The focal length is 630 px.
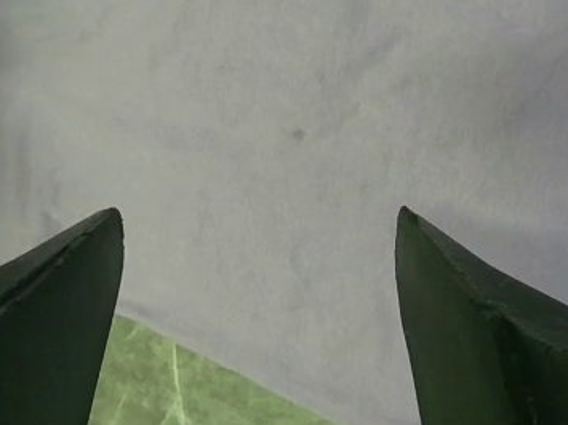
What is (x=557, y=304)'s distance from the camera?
0.306ft

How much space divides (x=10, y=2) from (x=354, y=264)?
228mm

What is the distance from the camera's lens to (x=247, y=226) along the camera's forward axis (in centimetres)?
26.5

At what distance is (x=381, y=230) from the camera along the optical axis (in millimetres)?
230

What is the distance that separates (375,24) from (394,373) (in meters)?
0.128

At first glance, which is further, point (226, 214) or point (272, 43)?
point (226, 214)

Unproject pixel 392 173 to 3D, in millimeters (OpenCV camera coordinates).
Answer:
(38, -14, 221)

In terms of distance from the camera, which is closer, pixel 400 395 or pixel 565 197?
pixel 565 197

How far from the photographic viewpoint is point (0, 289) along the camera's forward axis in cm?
9.6

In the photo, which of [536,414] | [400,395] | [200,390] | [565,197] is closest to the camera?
[536,414]

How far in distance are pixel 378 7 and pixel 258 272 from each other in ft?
0.392

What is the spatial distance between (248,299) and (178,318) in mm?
47

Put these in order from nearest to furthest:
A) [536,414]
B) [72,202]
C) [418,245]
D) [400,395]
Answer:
[536,414], [418,245], [400,395], [72,202]

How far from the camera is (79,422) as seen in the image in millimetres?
123

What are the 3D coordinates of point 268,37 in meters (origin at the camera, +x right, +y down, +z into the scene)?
(-0.006, -0.067, 0.236)

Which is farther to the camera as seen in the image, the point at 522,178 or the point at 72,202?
the point at 72,202

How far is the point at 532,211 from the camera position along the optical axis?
0.198 meters

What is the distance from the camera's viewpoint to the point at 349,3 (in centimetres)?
21.4

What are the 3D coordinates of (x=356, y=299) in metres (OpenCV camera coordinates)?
(0.027, 0.033, 0.243)

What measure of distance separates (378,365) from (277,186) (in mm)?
78

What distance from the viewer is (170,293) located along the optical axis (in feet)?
0.989

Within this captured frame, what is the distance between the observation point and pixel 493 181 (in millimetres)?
202

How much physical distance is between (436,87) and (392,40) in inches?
0.86
